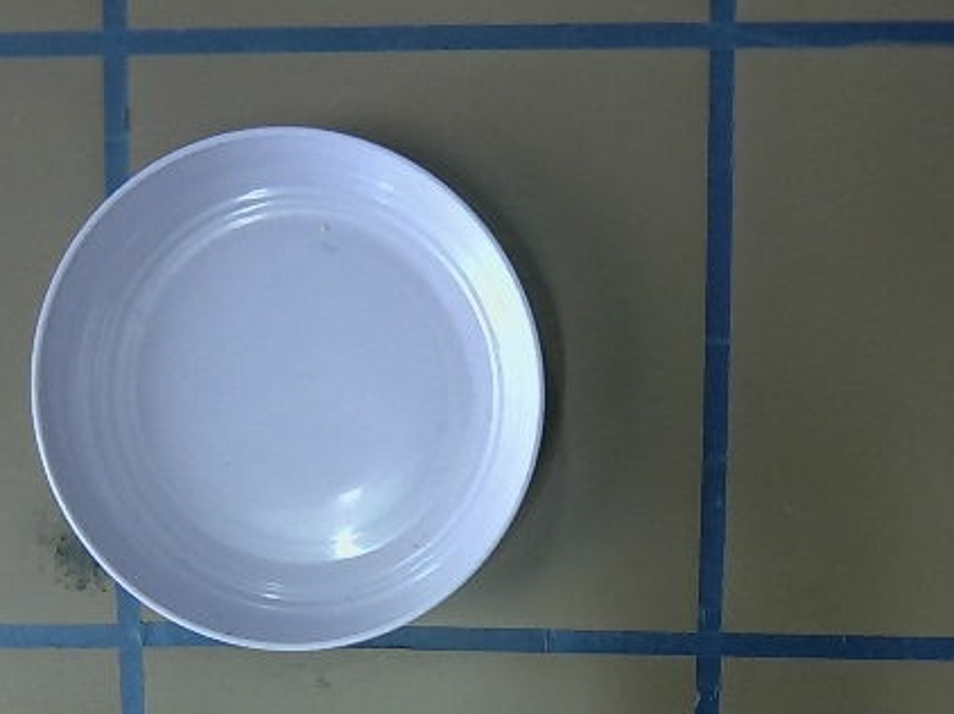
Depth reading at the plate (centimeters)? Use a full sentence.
The distance between the camera and the plate comes out to 42.3cm.

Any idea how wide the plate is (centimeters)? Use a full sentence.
For the plate, the width is 19.7cm.

